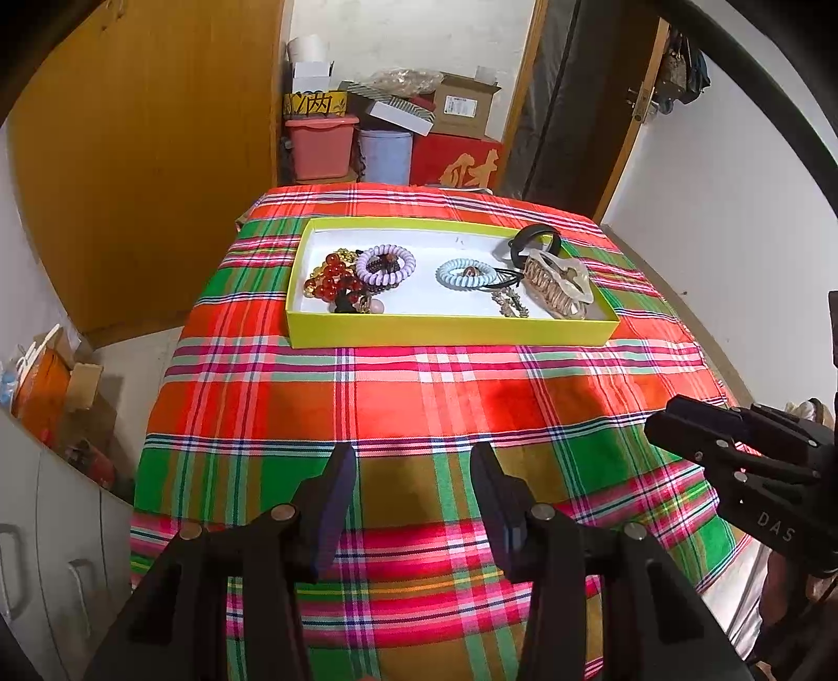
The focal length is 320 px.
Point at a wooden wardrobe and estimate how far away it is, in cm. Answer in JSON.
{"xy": [176, 164], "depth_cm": 46.9}
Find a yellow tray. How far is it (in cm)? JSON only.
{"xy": [472, 320], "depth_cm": 22.2}
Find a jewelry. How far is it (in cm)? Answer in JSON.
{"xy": [461, 273], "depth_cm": 30.1}
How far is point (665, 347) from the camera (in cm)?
29.6
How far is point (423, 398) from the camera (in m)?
0.210
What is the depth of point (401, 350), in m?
0.234
